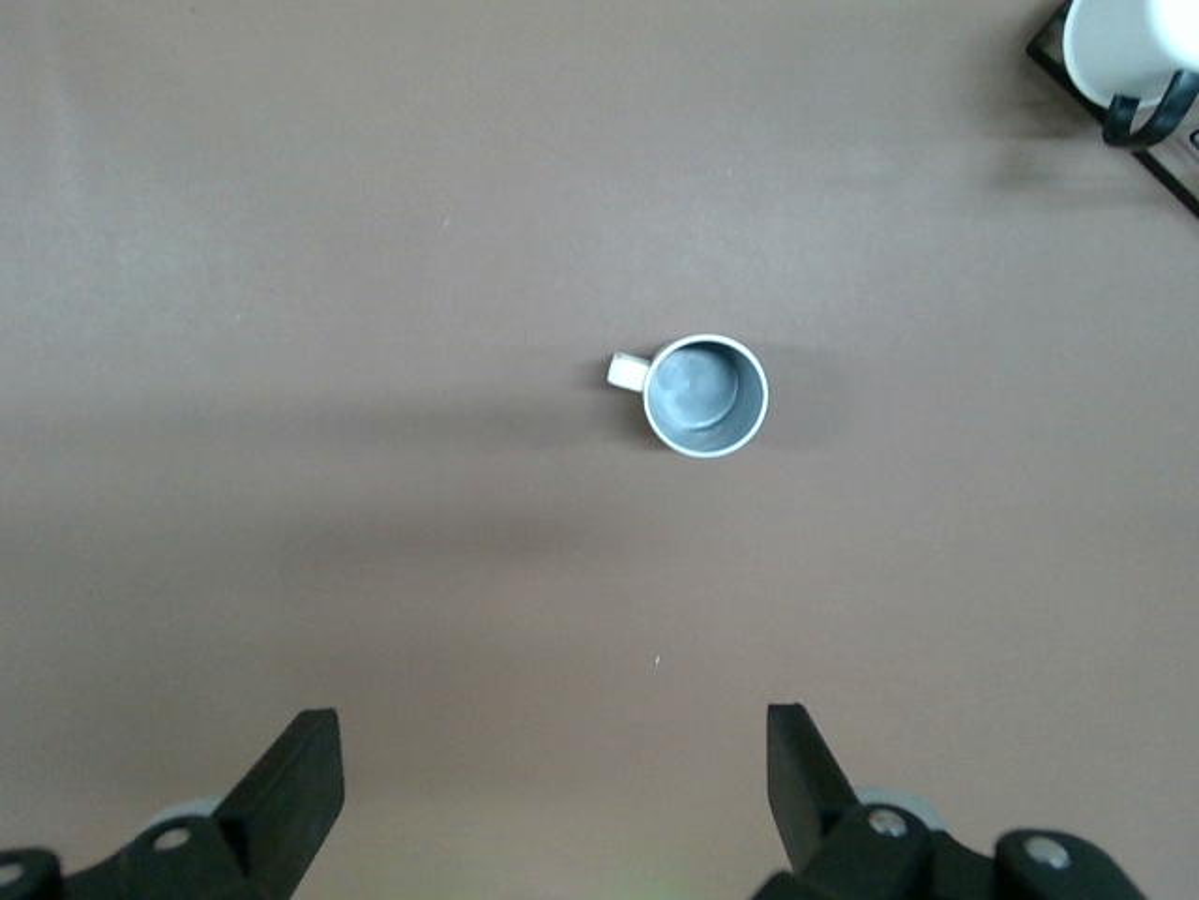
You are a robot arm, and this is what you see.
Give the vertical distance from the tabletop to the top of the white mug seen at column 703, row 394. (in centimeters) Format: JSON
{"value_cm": 5.1}
